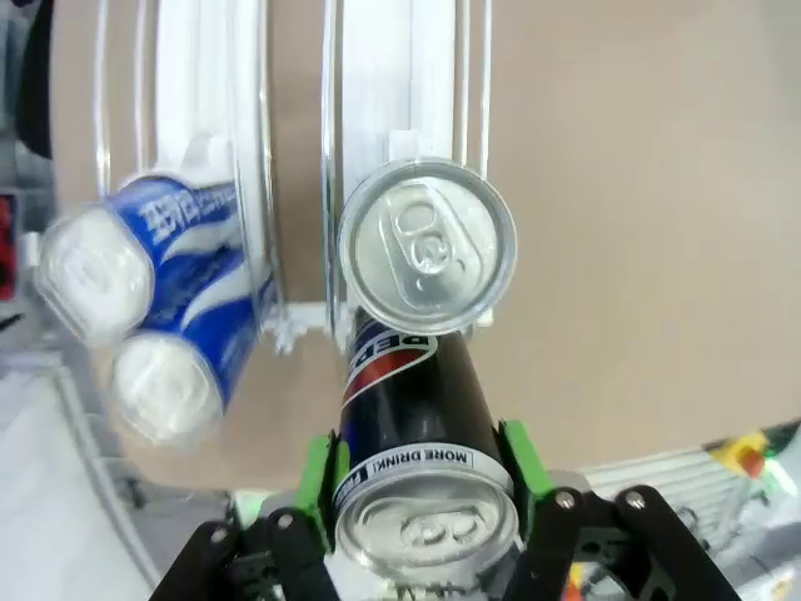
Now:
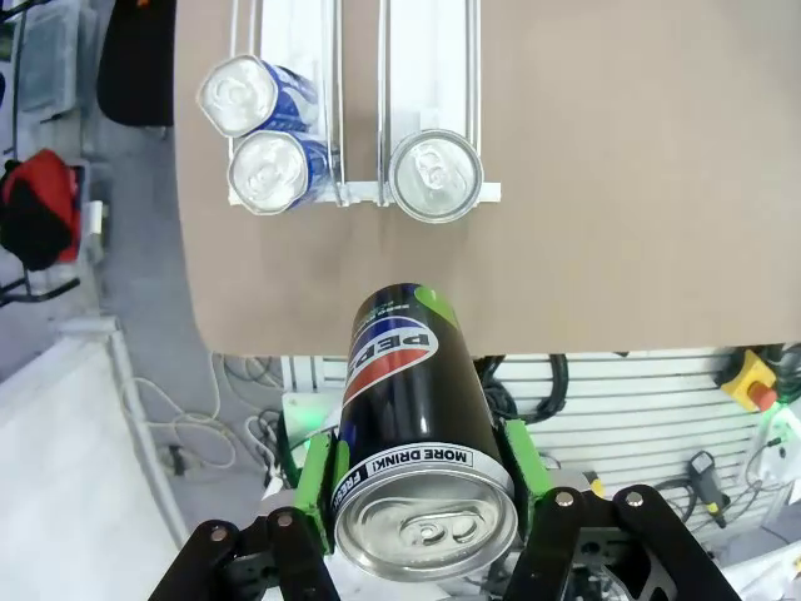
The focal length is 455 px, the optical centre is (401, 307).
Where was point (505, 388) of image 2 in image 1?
hidden
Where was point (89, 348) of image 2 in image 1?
[37, 383]
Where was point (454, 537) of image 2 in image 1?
moved
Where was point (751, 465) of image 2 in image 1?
[732, 515]
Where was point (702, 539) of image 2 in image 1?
hidden
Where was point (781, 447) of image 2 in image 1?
[764, 497]
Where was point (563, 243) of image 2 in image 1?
[562, 365]
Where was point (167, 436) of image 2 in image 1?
[124, 470]
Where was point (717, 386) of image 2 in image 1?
[706, 452]
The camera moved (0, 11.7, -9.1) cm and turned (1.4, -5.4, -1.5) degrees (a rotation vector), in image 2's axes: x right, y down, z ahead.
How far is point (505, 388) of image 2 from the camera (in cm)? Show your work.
Match in image 1: hidden, so can't triangulate
Depth ~ 61.0 cm
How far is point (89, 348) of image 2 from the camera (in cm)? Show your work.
Match in image 1: (37, 383)
Lens distortion: too large to triangulate
Depth ~ 137.0 cm
